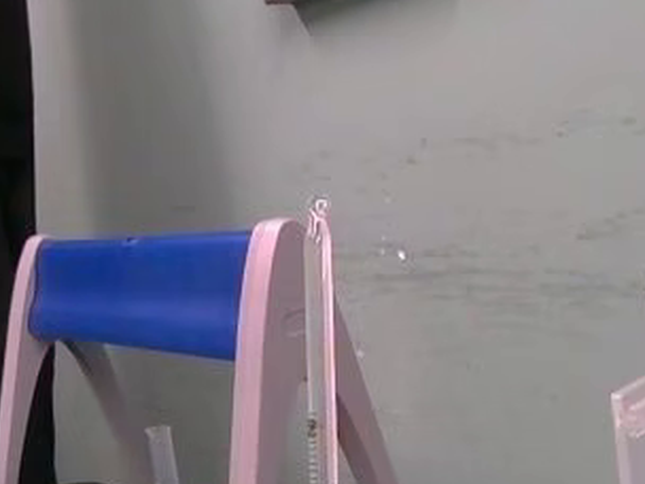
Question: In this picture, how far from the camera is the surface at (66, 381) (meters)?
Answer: 1.415

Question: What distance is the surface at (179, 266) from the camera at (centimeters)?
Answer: 48.0

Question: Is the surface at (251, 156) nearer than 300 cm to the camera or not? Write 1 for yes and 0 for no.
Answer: 1

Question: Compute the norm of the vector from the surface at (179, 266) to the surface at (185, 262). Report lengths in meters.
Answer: 0.008

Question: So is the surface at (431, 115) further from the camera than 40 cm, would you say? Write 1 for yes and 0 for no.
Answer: 1

